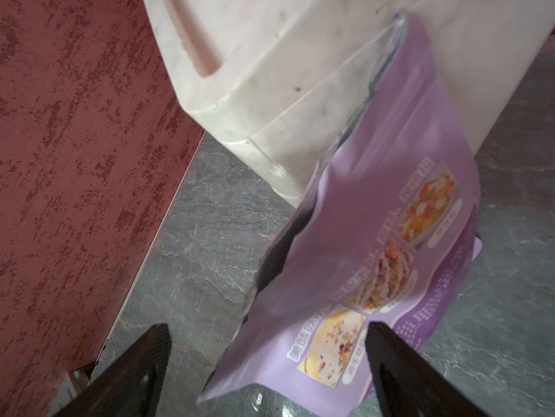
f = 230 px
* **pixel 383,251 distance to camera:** 4.9 in
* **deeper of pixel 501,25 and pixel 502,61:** Pixel 502,61
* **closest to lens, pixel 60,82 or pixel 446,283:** Pixel 446,283
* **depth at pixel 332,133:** 4.8 in
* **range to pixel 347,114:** 4.6 in
